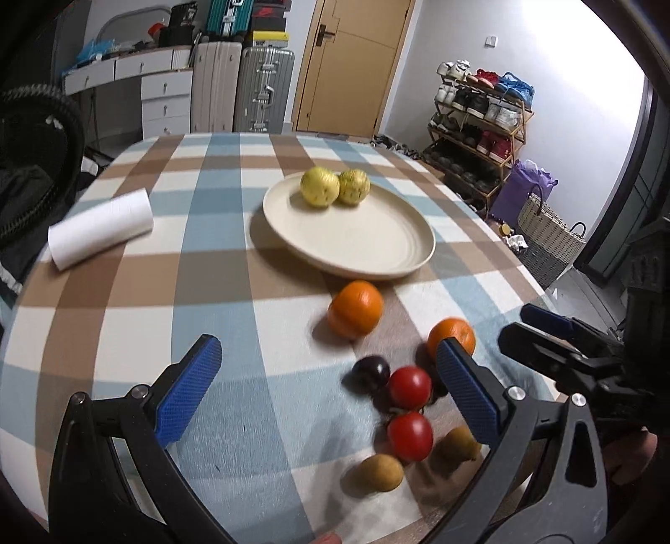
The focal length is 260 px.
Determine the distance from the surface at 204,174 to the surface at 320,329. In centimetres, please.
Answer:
33.0 centimetres
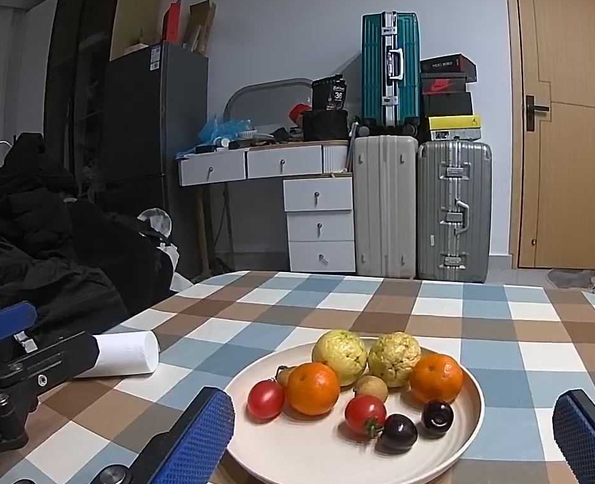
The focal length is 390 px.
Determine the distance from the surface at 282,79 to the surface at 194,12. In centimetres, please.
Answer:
96.3 centimetres
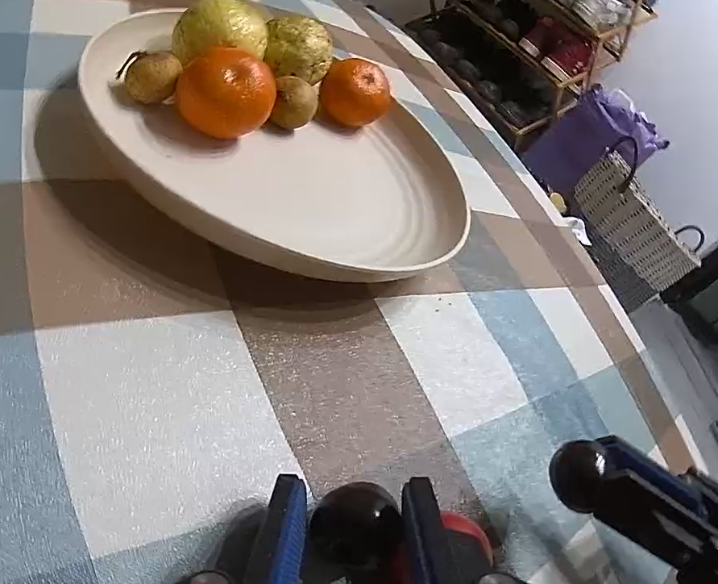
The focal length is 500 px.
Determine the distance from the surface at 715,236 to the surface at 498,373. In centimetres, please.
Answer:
168.9 centimetres
